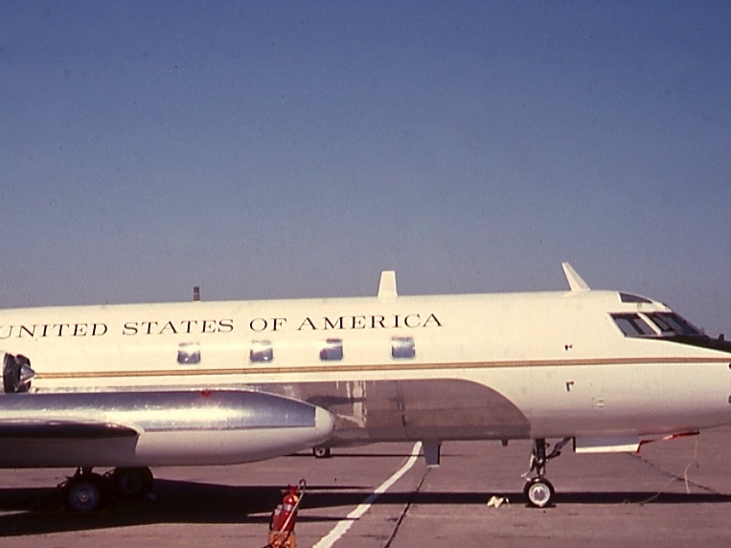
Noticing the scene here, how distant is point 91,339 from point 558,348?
7.62 metres

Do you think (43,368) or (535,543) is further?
(43,368)

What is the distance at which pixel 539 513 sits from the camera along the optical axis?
673 inches

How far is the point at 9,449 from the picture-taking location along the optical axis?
16363 millimetres

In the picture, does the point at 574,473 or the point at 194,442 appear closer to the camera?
the point at 194,442

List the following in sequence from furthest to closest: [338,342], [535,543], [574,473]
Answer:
[574,473] > [338,342] > [535,543]

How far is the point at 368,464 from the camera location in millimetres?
27455

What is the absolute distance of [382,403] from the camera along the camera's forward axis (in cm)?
1769

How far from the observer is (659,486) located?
21351 mm

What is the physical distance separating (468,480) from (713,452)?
10.3 metres

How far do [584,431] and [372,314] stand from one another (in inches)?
151

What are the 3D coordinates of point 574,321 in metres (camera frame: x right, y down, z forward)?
(3.26, 0.76, 18.13)

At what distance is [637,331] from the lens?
18.1 m

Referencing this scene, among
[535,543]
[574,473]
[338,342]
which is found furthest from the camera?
[574,473]

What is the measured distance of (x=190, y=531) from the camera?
1549 centimetres

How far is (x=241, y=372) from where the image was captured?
17.9 metres

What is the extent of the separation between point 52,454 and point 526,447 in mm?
19231

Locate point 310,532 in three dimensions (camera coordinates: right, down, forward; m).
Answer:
(-0.75, 3.55, 15.22)

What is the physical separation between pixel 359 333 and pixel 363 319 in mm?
341

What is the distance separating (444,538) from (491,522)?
176 centimetres

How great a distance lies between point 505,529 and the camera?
604 inches

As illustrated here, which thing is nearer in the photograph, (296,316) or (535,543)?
(535,543)

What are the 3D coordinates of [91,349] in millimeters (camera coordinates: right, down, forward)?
(-4593, 1261, 18370)
